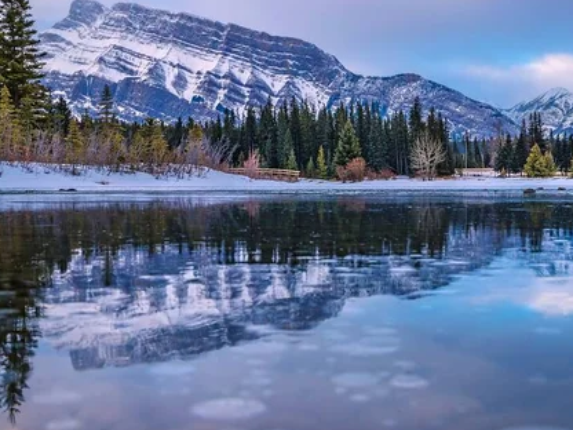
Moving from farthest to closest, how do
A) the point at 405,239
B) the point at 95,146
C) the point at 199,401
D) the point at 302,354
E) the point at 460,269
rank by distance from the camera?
the point at 95,146 > the point at 405,239 > the point at 460,269 > the point at 302,354 > the point at 199,401

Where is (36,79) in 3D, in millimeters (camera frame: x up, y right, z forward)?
(10350, -19006, 49119)

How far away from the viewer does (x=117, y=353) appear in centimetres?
485

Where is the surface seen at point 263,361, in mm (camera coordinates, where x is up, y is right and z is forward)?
(-1038, -158, 4535)

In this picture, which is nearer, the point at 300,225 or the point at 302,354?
the point at 302,354

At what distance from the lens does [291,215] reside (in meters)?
19.1

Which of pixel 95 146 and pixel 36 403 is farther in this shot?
pixel 95 146

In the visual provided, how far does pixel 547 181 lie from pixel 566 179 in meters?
3.56

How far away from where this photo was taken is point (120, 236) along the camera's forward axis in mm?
12682

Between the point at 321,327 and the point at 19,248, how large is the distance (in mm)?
6949

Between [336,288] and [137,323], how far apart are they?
240cm

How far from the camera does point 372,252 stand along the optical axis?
10.3 meters

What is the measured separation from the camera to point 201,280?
304 inches

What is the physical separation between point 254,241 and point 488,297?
5961 millimetres

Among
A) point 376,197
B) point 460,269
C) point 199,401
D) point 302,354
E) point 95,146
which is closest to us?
point 199,401

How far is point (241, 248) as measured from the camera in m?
10.9

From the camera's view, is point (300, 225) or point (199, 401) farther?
point (300, 225)

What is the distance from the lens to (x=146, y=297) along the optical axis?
6817 millimetres

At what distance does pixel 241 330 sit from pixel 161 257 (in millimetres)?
4730

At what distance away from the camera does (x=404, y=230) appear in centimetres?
1395

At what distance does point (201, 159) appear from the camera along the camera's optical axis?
54.5m

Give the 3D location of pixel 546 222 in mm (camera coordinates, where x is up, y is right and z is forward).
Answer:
(-198, 6647, 15907)

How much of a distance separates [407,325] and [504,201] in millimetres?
23699
